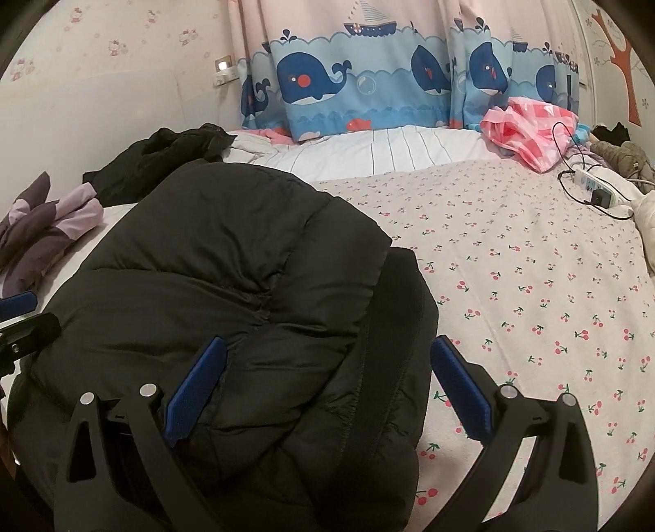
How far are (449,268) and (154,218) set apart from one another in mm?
291

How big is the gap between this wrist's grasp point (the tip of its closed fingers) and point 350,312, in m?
0.017

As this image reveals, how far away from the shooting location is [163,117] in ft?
3.041

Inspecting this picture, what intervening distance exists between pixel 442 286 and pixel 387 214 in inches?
7.27

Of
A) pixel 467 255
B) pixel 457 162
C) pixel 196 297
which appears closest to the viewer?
pixel 196 297

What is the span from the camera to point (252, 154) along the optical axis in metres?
0.817

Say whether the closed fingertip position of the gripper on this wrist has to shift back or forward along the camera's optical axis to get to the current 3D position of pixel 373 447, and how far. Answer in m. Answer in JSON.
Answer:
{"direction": "back", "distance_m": 0.028}

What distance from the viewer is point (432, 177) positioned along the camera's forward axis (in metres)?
0.512

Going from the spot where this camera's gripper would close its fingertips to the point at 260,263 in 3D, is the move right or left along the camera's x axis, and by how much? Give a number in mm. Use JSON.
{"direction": "left", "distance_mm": 36}

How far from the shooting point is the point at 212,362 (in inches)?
3.64

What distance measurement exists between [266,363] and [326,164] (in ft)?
2.160

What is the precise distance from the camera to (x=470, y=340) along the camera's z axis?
0.187 m

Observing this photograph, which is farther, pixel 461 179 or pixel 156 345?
pixel 461 179

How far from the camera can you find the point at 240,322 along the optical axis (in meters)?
0.124

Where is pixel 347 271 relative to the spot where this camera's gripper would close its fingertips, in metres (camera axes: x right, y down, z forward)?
(0.011, -0.034, 0.008)

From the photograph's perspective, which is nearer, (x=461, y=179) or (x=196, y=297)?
(x=196, y=297)

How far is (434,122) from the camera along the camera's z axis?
0.842 metres

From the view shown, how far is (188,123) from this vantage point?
103.6cm

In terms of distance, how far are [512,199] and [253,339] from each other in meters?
0.475

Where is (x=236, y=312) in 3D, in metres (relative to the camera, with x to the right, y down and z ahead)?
(-0.047, 0.024, 0.126)

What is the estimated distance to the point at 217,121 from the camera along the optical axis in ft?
3.384

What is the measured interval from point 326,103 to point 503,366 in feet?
3.265

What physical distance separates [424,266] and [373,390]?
0.619 ft

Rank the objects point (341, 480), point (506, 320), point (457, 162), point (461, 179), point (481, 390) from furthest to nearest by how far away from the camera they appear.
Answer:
point (457, 162) > point (461, 179) > point (506, 320) > point (341, 480) > point (481, 390)

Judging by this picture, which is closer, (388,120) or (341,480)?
(341,480)

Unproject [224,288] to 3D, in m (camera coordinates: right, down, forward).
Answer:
(-0.056, 0.012, 0.130)

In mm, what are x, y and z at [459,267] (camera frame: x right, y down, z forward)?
(155, 1, 264)
